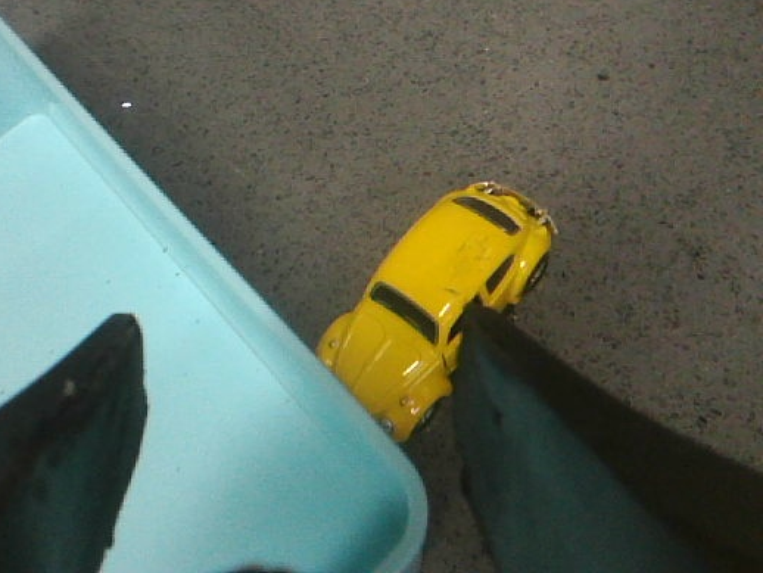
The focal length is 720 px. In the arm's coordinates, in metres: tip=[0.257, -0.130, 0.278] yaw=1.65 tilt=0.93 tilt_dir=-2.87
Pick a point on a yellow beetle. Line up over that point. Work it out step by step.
Yellow beetle: pixel (438, 308)
Going straight down, the gripper lands at: (389, 531)
Gap right in the image ≈ 0.024 m
Gap up in the image ≈ 0.062 m
Image right, in the arm's axes = (cos(yaw), sin(yaw)) = (cos(1.65), sin(1.65)) = (-0.079, 0.997)
Image up, in the arm's axes = (-sin(yaw), cos(yaw)) = (-0.997, -0.079)
Move = gap right · image right + gap up · image up = 0.024 · (-0.079, 0.997) + 0.062 · (-0.997, -0.079) = (-0.064, 0.019) m
Goal = tip + move = (0.257, -0.130) + (-0.064, 0.019) = (0.193, -0.111) m
Distance to move = √((-0.064)² + 0.019²) = 0.067 m
Lined up before moving (within 0.02 m)? 0.067 ≥ 0.02, so no
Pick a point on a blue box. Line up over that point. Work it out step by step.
Blue box: pixel (40, 308)
Going straight down, the gripper lands at: (389, 531)
Gap right in the image ≈ -0.152 m
Gap up in the image ≈ 0.093 m
Image right, in the arm's axes = (cos(yaw), sin(yaw)) = (cos(1.65), sin(1.65)) = (-0.079, 0.997)
Image up, in the arm's axes = (-sin(yaw), cos(yaw)) = (-0.997, -0.079)
Move = gap right · image right + gap up · image up = -0.152 · (-0.079, 0.997) + 0.093 · (-0.997, -0.079) = (-0.081, -0.159) m
Goal = tip + move = (0.257, -0.130) + (-0.081, -0.159) = (0.176, -0.289) m
Distance to move = √((-0.081)² + (-0.159)²) = 0.178 m
Lined up before moving (within 0.02 m)? 0.178 ≥ 0.02, so no
